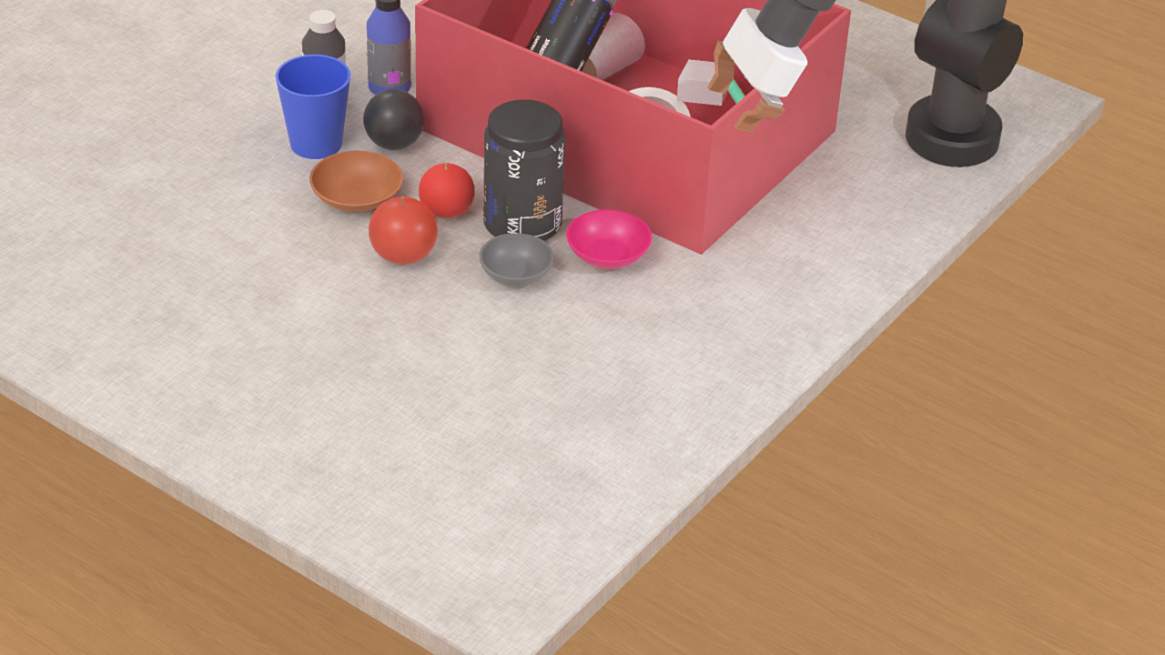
1. Teleop here, how wide is the ball so I can set the jaws? [m]
Approximately 0.07 m.
2. How much distance separates the camera from the bowl near x=356, y=180? [m]
Approximately 2.64 m.
3. More than 0.17 m wide: is that true of the bowl near x=356, y=180?
No.
4. Give me the range from the camera to the block near x=698, y=84. [m]
Approximately 2.67 m.
5. Estimate, in the real 3D scene, the distance from the ball near x=393, y=119 to the block near x=698, y=84. [m]
Approximately 0.35 m.
